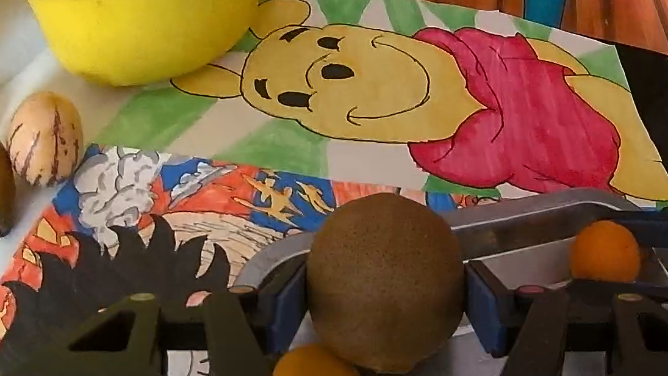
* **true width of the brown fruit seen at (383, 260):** 2 in
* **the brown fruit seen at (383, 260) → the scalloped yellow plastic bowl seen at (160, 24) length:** 8 in
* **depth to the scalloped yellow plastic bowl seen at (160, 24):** 9 in
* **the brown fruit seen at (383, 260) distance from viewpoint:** 5 in
